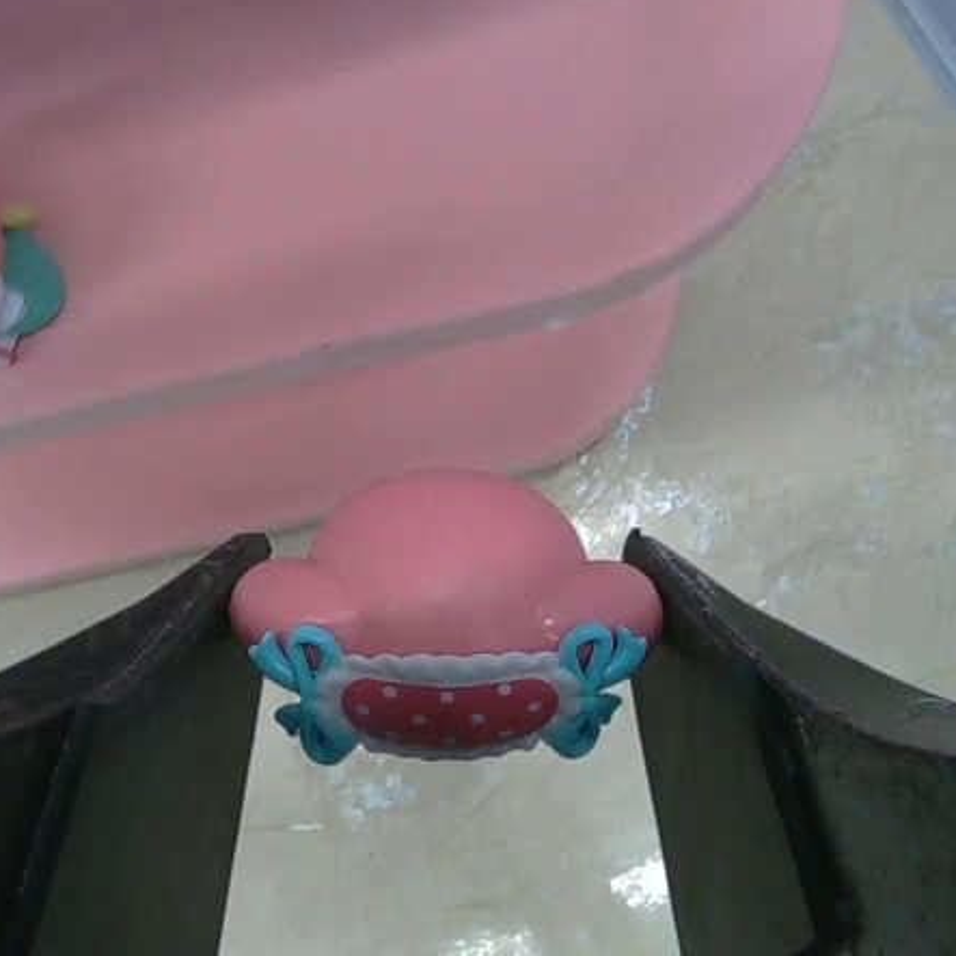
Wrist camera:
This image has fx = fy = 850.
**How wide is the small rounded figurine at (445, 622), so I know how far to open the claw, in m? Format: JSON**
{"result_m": 0.040}

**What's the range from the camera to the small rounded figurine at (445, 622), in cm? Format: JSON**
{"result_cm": 10.9}

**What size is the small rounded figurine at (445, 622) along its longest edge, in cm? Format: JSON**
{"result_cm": 5.9}

